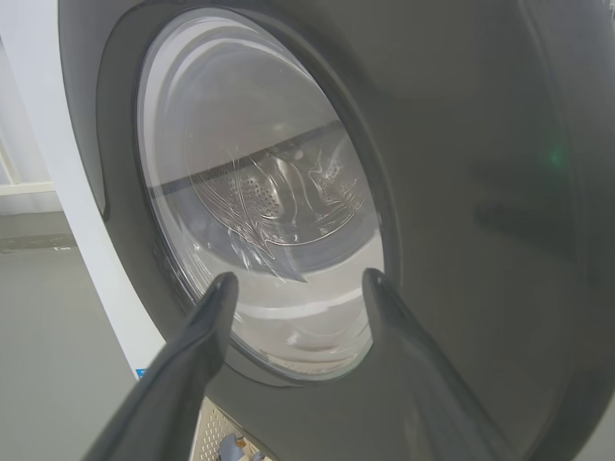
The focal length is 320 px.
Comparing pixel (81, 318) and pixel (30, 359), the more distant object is pixel (81, 318).
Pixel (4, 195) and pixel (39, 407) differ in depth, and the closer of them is pixel (39, 407).
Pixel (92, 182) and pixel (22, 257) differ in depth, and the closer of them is pixel (92, 182).
